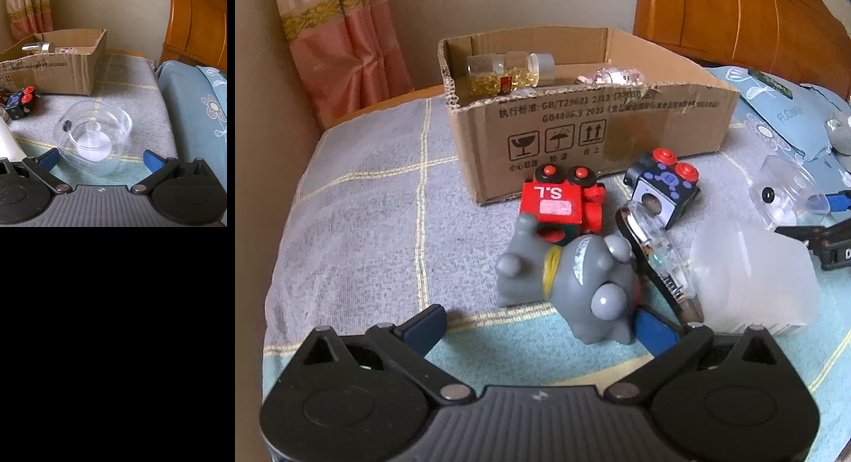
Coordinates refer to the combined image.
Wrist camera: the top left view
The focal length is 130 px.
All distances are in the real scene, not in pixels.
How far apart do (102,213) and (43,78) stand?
20.6 cm

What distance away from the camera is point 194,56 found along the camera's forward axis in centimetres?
57.5

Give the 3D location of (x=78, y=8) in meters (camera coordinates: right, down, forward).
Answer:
(-0.210, -0.712, 0.643)

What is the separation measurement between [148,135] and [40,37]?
1.418 ft

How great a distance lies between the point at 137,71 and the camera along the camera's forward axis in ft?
0.962

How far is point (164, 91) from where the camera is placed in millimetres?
554

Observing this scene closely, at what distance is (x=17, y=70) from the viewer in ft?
0.551

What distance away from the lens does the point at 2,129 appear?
0.109m

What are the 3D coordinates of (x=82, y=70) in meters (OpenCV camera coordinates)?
(-0.044, -0.062, 0.178)

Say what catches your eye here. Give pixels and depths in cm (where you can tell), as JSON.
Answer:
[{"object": "clear plastic bowl", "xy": [95, 136]}, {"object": "wooden headboard", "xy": [207, 31]}, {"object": "blue flowered pillow", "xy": [211, 108], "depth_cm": 39.9}]

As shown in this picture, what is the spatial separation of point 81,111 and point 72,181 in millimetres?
104

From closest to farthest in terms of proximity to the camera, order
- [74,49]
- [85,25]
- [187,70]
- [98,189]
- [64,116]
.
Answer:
1. [98,189]
2. [64,116]
3. [74,49]
4. [187,70]
5. [85,25]

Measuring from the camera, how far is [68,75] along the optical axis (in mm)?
183

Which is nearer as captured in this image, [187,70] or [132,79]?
[132,79]

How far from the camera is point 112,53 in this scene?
1.181 ft

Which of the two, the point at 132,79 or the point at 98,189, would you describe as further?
the point at 132,79

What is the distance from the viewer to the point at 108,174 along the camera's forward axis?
134 mm

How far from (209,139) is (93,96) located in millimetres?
356
